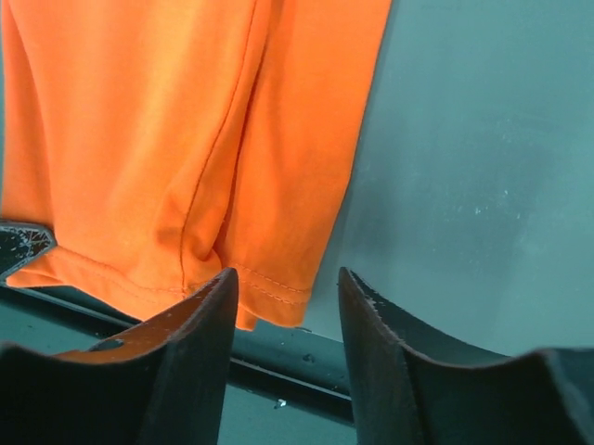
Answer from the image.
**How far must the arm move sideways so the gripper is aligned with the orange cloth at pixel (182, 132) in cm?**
4.4 left

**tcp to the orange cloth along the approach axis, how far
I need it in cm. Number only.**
4.7

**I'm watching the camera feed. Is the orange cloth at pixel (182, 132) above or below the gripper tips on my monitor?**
above

